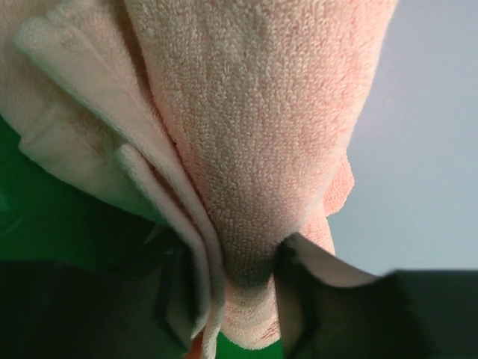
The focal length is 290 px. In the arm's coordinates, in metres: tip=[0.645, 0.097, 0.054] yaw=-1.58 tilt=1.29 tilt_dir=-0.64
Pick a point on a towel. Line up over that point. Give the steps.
Towel: pixel (203, 114)
Where the gripper would land: (236, 220)
Error right in the picture ≈ -0.061 m
Error up in the picture ≈ 0.038 m
Picture right, in the arm's axes = (cos(yaw), sin(yaw)) = (cos(-1.58), sin(-1.58)) = (-0.009, -1.000)
Picture up, in the arm's axes = (-sin(yaw), cos(yaw)) = (1.000, -0.009)
Move = error right × picture right + error up × picture up = -0.061 × (-0.009, -1.000) + 0.038 × (1.000, -0.009) = (0.039, 0.061) m
Goal = tip + move = (0.645, 0.097) + (0.039, 0.061) = (0.684, 0.158) m
Distance to move = √(0.039² + 0.061²) = 0.072 m
Lined up before moving (within 0.02 m)? 0.072 ≥ 0.02, so no
